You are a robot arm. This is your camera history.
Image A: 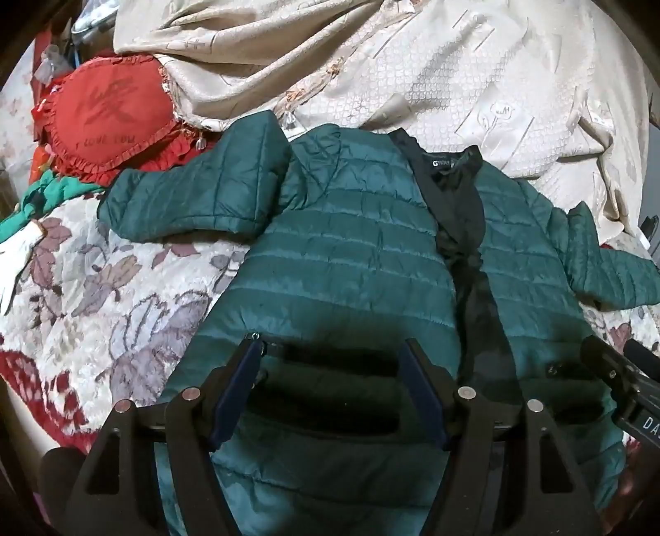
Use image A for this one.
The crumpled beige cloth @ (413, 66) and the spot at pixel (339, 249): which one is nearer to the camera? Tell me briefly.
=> The spot at pixel (339, 249), by the look of it.
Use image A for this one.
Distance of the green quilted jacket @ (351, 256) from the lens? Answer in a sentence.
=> It's 24.8 centimeters away.
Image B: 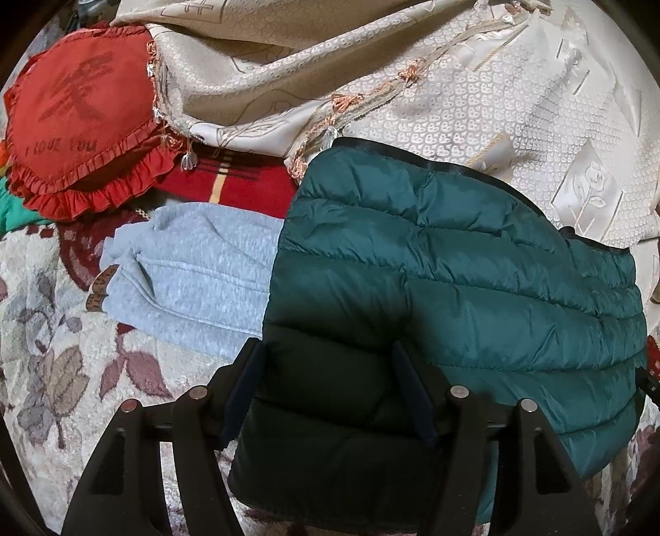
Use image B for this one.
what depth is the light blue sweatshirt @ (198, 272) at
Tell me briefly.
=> About 19.0 centimeters from the camera.
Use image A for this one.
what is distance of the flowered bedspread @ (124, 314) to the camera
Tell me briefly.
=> About 21.0 centimeters from the camera.
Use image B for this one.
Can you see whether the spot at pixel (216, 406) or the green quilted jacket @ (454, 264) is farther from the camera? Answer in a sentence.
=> I think the green quilted jacket @ (454, 264).
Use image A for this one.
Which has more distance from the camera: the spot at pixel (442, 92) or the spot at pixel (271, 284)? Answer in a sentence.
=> The spot at pixel (442, 92) is the more distant one.
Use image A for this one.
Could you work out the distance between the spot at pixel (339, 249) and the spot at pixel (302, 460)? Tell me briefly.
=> Best guess: 19.3 centimeters.
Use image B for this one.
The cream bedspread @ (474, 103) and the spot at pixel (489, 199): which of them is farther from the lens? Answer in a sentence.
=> The more distant is the cream bedspread @ (474, 103).
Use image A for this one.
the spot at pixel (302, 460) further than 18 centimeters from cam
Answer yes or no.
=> no
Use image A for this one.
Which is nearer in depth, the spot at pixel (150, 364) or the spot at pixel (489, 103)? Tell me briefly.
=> The spot at pixel (150, 364), it seems.
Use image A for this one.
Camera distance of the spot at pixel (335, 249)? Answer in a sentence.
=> It's about 25.4 centimeters away.
